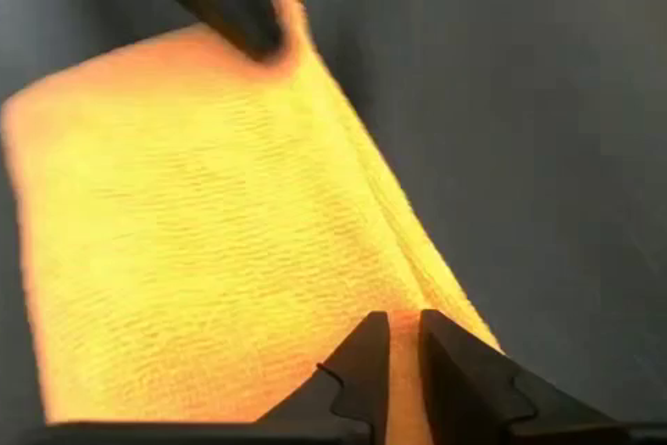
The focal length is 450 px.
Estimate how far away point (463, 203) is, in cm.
15.0
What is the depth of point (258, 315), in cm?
12.1
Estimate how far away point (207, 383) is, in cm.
11.6
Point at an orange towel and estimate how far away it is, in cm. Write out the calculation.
Location: (222, 233)
Opposite edges: (29, 304), (426, 238)
Size in pixels = sqrt((426 - 29)^2 + (304 - 238)^2) = 402 px
Actual size ≈ 11.4 cm
Depth = focal length * actual size / size in pixels = 450 * 11.4 / 402 = 12.8 cm
